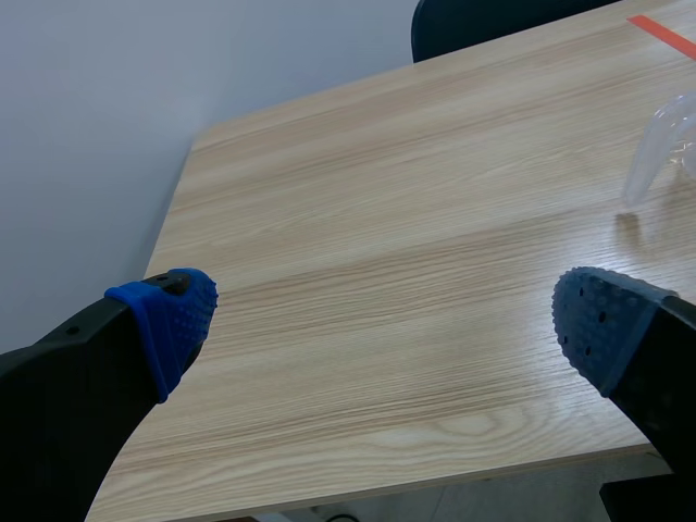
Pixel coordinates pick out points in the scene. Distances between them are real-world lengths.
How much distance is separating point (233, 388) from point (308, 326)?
0.261 ft

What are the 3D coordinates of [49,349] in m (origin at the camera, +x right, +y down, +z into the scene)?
(-0.047, 0.012, 0.065)

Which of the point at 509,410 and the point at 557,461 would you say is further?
the point at 509,410

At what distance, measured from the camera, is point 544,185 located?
408mm

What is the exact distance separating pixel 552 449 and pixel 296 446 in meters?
0.169

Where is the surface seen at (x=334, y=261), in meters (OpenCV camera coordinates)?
(-0.017, -0.008, 0.416)

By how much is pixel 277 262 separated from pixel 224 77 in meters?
0.440

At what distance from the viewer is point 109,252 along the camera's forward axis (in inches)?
23.89

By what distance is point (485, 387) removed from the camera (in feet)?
0.965

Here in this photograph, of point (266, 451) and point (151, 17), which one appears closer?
point (266, 451)

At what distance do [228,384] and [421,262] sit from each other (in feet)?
0.643

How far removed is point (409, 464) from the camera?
0.274 m

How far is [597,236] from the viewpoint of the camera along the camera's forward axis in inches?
13.88

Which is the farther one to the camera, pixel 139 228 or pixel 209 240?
pixel 139 228

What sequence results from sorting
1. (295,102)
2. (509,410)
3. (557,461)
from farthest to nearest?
(295,102) → (509,410) → (557,461)

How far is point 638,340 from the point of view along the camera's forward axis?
0.080 m

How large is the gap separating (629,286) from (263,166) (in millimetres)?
536

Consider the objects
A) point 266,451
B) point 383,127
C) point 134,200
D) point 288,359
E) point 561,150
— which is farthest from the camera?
point 134,200

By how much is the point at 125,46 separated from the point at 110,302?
637 millimetres

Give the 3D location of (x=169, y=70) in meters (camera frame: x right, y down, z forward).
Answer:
(-0.273, -0.298, 0.633)

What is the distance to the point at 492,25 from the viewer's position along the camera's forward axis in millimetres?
660

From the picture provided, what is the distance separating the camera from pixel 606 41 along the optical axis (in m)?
0.549

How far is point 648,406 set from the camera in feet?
0.262
